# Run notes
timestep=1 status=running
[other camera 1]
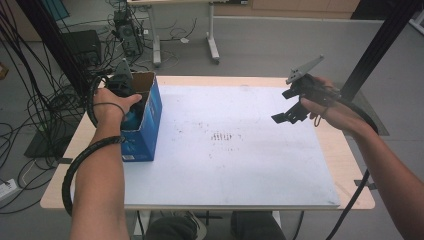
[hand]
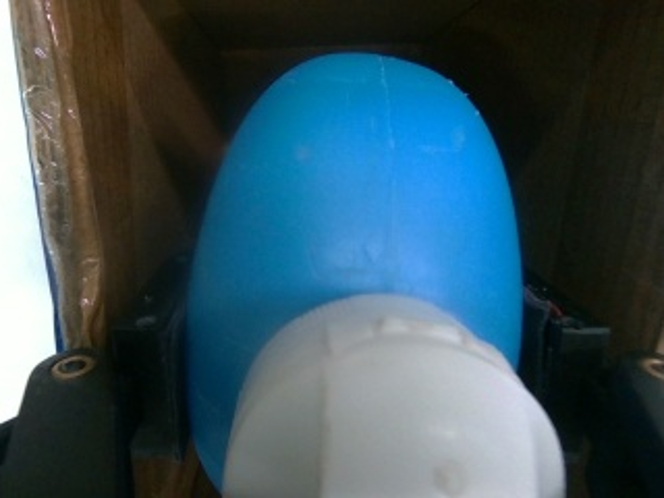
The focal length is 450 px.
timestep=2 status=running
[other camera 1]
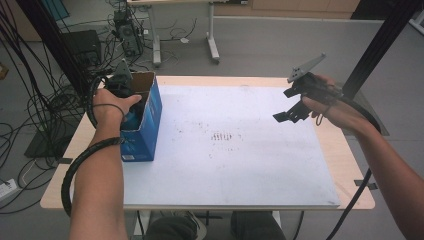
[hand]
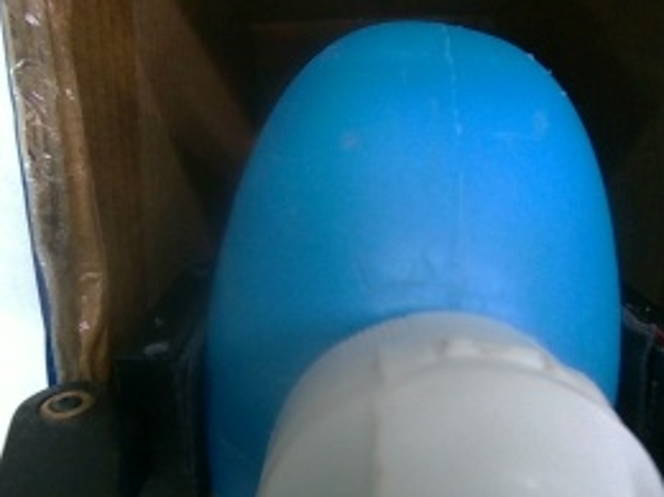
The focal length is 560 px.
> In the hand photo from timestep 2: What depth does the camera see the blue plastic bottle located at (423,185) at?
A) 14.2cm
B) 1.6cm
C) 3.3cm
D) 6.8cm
D)
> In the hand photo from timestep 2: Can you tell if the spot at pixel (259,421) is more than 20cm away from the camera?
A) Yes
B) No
B)
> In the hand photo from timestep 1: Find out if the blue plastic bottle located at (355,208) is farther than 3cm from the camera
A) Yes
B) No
A)
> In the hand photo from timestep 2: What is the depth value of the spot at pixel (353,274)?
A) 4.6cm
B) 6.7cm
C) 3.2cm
B)
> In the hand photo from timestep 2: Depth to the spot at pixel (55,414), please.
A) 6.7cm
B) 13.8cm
A)
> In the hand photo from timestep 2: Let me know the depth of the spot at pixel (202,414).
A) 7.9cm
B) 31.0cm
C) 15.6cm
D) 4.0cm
A)
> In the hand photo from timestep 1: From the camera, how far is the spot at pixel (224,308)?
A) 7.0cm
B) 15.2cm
A)
